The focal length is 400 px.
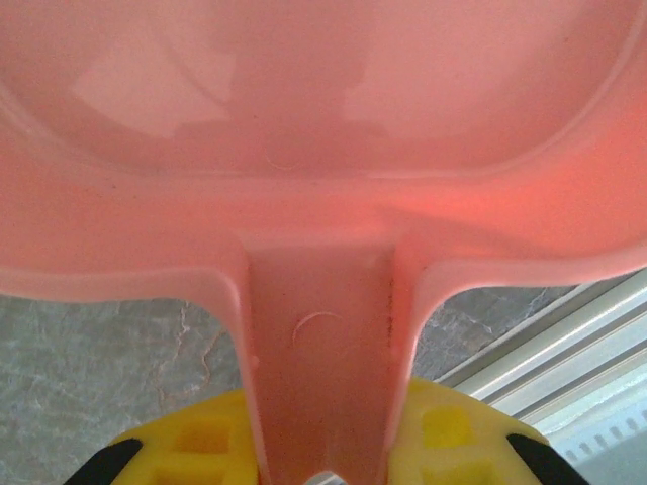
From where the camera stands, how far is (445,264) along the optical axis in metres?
0.055

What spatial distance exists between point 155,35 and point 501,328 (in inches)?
7.97

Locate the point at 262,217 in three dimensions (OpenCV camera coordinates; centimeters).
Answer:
(-0.9, -0.4, 6.6)

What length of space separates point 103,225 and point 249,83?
0.036m

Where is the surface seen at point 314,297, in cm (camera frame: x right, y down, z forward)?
(-0.1, 0.8, 6.1)

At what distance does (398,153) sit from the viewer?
7.9 cm

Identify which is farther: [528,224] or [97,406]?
[97,406]

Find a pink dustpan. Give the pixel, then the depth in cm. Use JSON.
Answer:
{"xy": [324, 131], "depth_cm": 7.7}

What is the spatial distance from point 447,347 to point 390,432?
156 mm

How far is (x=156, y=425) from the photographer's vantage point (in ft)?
0.220

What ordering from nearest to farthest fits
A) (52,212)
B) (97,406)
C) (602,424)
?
1. (52,212)
2. (97,406)
3. (602,424)

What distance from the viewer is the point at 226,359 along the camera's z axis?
196mm

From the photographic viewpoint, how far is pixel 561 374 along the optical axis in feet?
0.767

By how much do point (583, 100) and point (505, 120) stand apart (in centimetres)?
1.4

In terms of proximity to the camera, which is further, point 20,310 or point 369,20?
point 20,310

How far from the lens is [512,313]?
0.202 metres

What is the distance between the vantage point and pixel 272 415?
0.219ft

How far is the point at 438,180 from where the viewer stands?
0.079 meters
